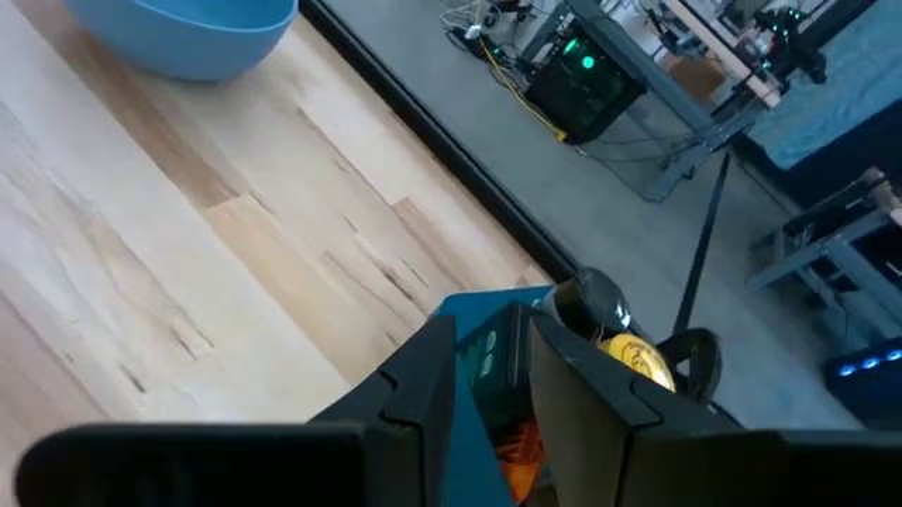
forward distance from the fingertips along the approach axis to the blue bowl near (195, 40) (cm) = 21.1
lateral correction for the blue bowl near (195, 40) = left
Cam view up-or-down from the tool axis for the blue bowl near (195, 40) = up
